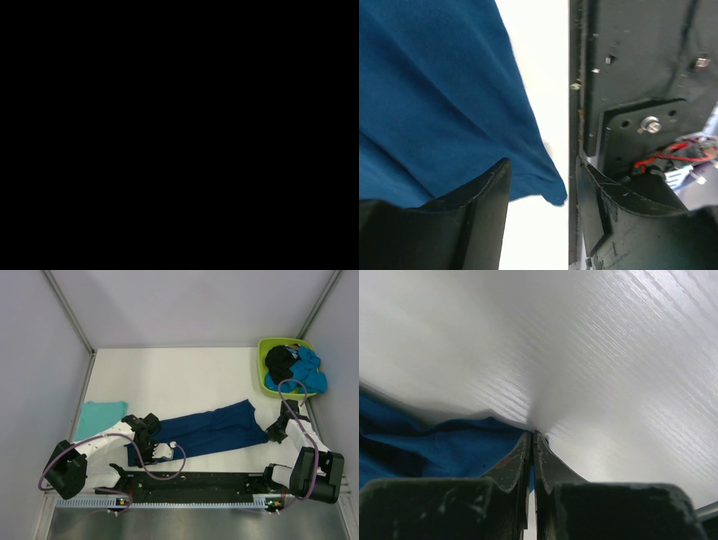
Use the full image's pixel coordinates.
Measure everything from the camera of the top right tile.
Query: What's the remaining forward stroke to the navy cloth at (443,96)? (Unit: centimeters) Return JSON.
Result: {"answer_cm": 2.2}
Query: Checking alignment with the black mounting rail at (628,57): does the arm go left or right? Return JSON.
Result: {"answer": "right"}
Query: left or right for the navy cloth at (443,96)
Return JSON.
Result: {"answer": "left"}
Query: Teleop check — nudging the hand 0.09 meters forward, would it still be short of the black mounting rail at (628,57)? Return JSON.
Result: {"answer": false}
